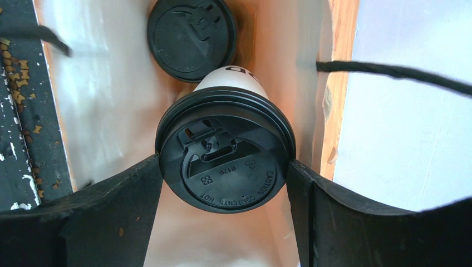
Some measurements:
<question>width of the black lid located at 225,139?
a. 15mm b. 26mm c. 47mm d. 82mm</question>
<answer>d. 82mm</answer>
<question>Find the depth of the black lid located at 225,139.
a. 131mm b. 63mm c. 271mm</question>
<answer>a. 131mm</answer>
